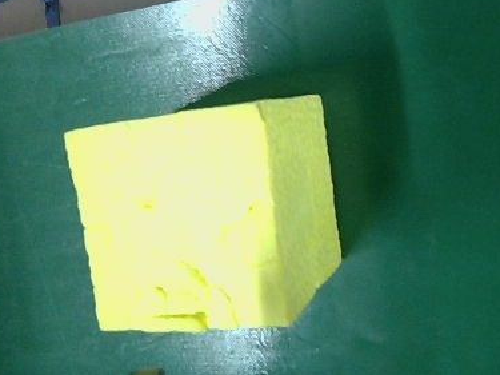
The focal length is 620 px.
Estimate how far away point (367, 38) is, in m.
0.205
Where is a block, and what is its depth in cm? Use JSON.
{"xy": [206, 211], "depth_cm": 16.2}
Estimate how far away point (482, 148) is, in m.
0.199
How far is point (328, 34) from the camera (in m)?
0.209
